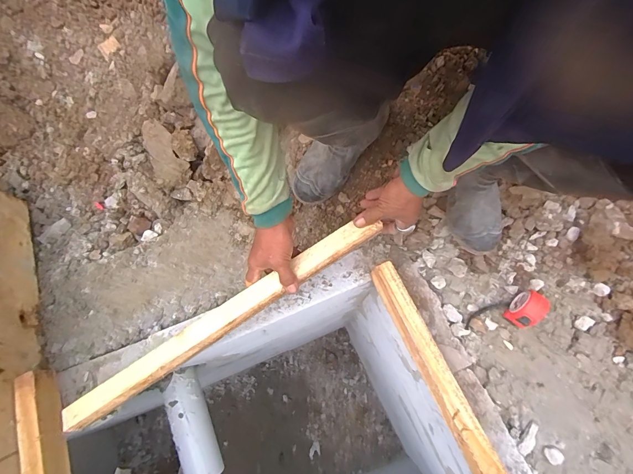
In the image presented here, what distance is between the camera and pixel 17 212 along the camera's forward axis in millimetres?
692

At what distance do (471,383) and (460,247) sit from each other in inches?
9.95

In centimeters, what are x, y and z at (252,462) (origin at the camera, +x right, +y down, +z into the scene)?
(-35.5, 124.0, 175.0)

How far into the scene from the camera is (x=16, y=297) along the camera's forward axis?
0.60 m

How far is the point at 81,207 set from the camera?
2.351 ft

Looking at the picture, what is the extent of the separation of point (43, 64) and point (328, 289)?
2.781ft

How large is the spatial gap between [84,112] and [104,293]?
43.5cm

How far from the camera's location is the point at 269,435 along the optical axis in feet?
5.96

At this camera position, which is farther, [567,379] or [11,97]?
[11,97]

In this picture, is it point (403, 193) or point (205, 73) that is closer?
point (205, 73)

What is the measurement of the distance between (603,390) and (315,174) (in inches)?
25.15

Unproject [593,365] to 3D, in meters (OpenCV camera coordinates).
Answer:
(0.486, 0.226, 0.557)

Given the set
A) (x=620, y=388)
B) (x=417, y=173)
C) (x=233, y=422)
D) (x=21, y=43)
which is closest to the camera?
(x=417, y=173)

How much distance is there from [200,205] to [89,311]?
0.30m

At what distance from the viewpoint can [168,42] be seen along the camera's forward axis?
71.3 cm

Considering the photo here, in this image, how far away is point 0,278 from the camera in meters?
0.59

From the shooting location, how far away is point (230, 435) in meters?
1.77

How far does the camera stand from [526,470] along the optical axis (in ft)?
1.73

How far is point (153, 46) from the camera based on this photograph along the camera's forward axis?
72.4 cm

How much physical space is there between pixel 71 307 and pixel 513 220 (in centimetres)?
89.9

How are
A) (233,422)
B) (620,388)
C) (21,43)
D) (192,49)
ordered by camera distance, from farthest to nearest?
(233,422)
(21,43)
(620,388)
(192,49)

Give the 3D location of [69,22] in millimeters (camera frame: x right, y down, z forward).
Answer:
(-586, -509, 756)

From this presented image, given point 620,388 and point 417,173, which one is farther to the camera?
point 620,388
